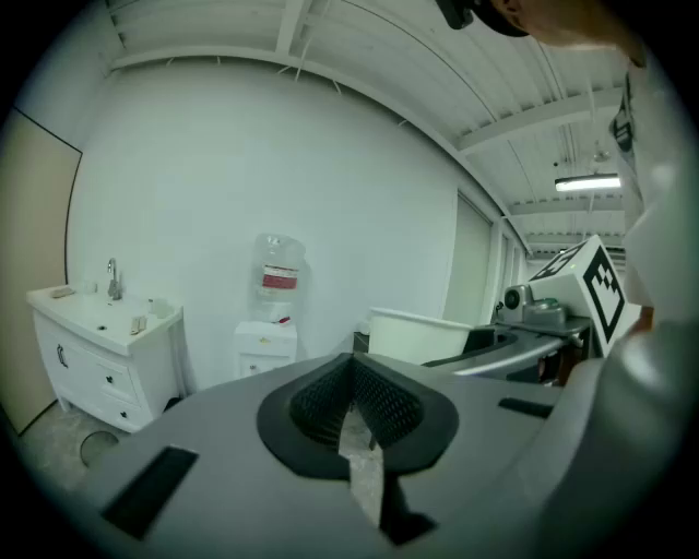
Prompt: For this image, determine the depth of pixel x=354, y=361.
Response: It's 3.9 in away.

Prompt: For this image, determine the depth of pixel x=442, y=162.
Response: It's 59.7 in away.

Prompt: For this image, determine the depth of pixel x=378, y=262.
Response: It's 48.8 in away.

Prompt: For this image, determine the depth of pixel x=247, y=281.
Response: It's 34.0 in away.

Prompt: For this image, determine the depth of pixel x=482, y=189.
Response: It's 76.3 in away.

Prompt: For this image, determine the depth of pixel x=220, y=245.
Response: It's 30.7 in away.

